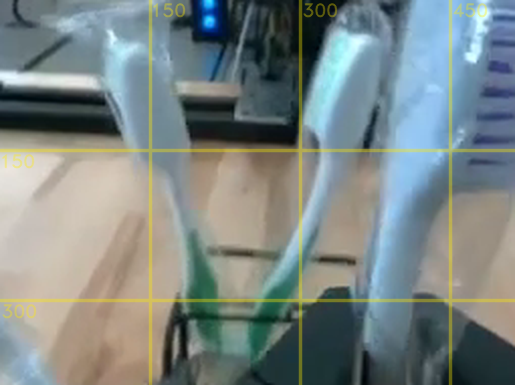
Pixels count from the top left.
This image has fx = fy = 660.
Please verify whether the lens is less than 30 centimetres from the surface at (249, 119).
No.
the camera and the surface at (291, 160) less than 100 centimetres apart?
Yes.
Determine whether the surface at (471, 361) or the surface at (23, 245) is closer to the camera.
The surface at (471, 361).
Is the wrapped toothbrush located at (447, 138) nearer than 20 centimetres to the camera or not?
Yes.
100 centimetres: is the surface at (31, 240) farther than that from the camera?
No.
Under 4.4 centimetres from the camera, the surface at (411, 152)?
No.
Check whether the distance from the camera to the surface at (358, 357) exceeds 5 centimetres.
Yes.
